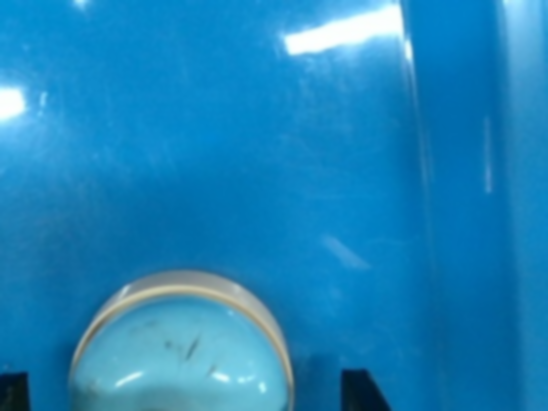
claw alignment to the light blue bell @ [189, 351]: 0.3 cm right, then 2.4 cm up.
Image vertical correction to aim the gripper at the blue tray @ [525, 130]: Up.
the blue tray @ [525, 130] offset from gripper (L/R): 8.1 cm right.
